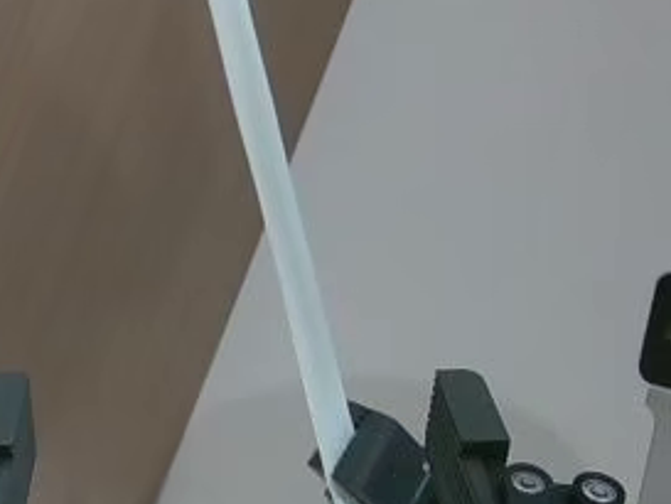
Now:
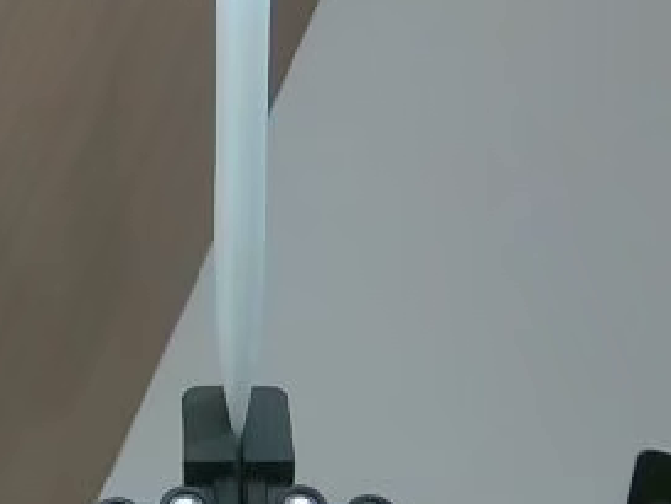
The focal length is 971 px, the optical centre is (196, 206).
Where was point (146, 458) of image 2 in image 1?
[243, 351]
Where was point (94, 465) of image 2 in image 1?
[193, 361]
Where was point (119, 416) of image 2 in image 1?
[213, 311]
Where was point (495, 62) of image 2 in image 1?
out of view
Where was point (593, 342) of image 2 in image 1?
out of view
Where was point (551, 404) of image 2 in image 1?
[641, 279]
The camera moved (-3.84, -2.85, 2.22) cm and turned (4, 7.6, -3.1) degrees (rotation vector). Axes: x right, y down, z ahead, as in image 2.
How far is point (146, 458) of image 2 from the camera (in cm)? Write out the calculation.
In image 1: (243, 351)
Lens distortion: small
With the camera's turn undone = (243, 351) rotated by (-4, -7.6, 3.1) degrees = (104, 421)
Shift in x = 104 - 146 = -42 px
Pixels from centre = 104 - 196 = -92 px
Depth = (focal length × move right - pixels from centre × move ahead) / shift = (971 × (-3.84) - (-92) × 2.22) / (-42) = (-3728.64 - (-204.24)) / (-42) = -3524.4 / (-42) = 83.9 cm
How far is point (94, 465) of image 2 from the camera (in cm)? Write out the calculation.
In image 1: (193, 361)
Lens distortion: small
With the camera's turn undone = (193, 361) rotated by (-4, -7.6, 3.1) degrees = (52, 429)
Shift in x = 52 - 94 = -42 px
Pixels from centre = 52 - 196 = -144 px
Depth = (focal length × move right - pixels from centre × move ahead) / shift = (971 × (-3.84) - (-144) × 2.22) / (-42) = (-3728.64 - (-319.68)) / (-42) = -3408.96 / (-42) = 81.2 cm
